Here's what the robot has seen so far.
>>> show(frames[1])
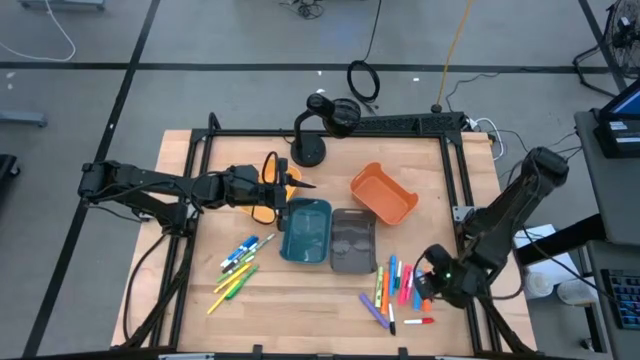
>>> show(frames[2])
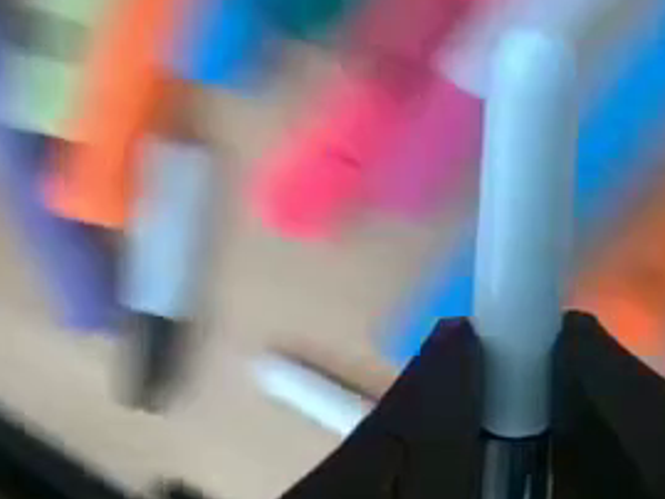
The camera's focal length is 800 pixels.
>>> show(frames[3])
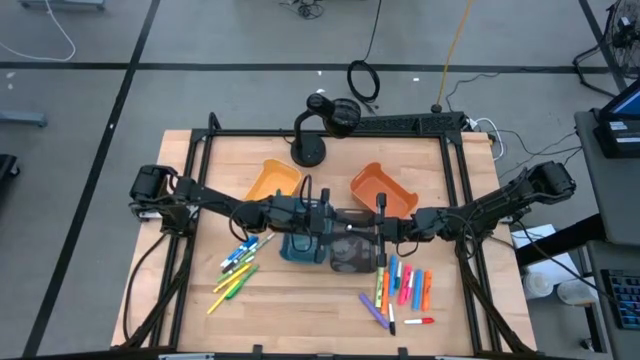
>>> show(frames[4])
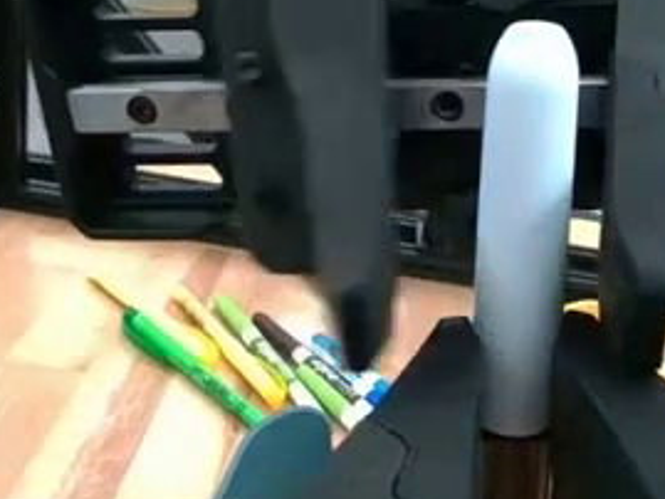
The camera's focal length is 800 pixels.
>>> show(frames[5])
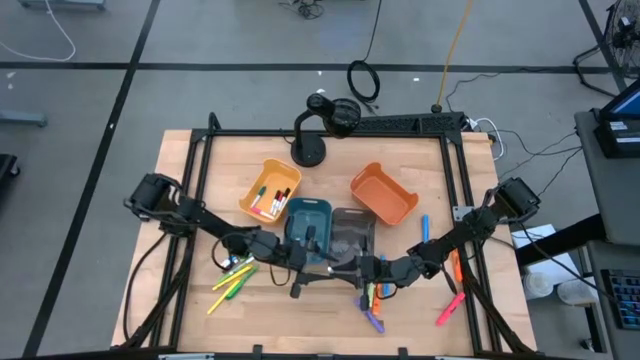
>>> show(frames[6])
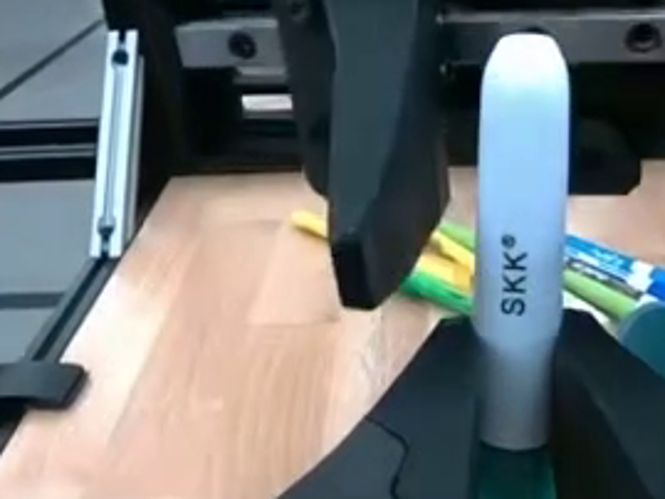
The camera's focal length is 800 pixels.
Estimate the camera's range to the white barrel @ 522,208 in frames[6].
89 mm
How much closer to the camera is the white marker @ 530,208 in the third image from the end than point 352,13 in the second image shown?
80 mm
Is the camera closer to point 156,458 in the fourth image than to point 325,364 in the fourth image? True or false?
True
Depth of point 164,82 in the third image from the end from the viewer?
163 mm
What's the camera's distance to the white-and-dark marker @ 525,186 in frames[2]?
91 mm
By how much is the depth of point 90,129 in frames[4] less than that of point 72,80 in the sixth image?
3079 mm
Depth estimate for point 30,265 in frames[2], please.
270 mm
